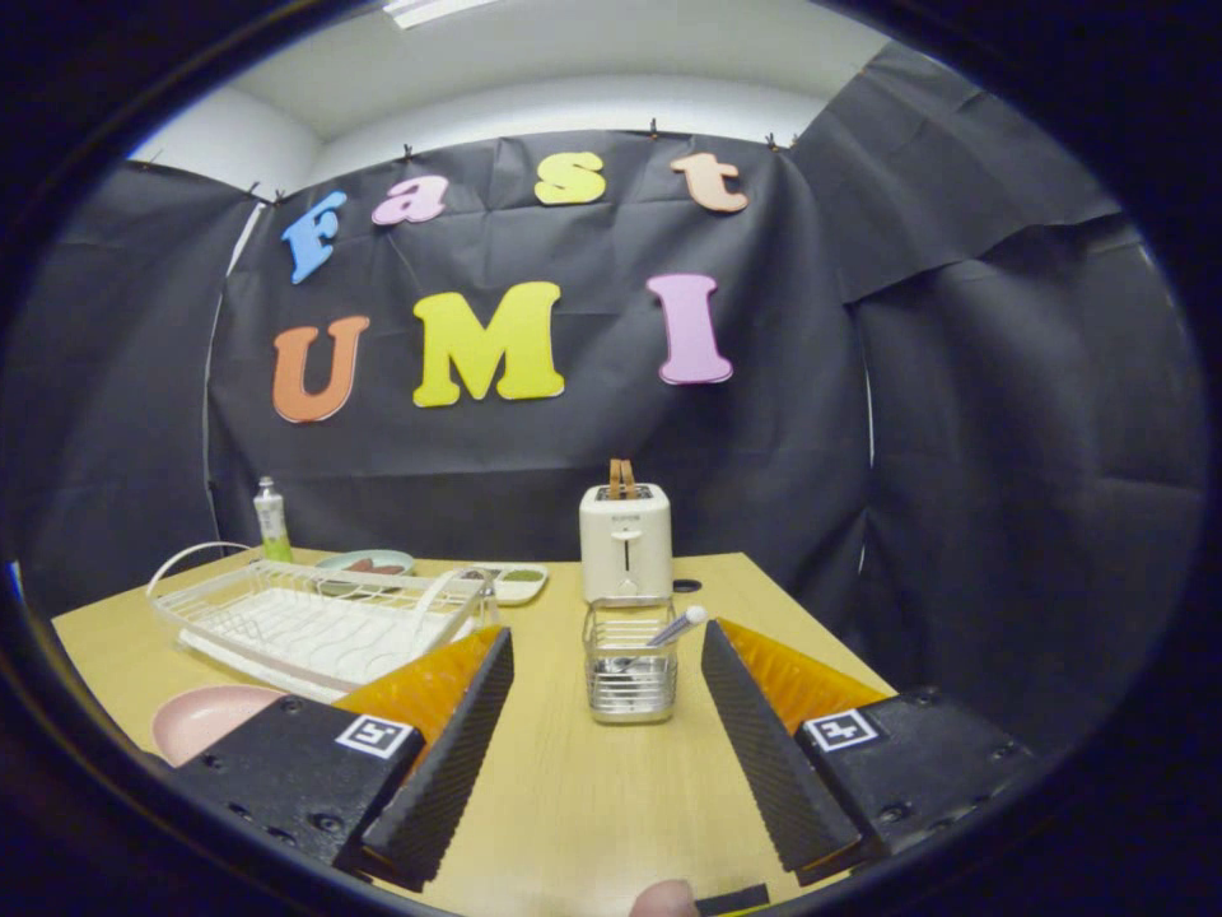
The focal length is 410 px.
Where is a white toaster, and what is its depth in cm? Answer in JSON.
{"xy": [626, 555], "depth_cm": 51.7}
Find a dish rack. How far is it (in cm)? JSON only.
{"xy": [316, 628], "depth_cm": 36.6}
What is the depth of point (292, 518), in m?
0.81
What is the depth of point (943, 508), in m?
0.58
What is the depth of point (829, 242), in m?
0.76
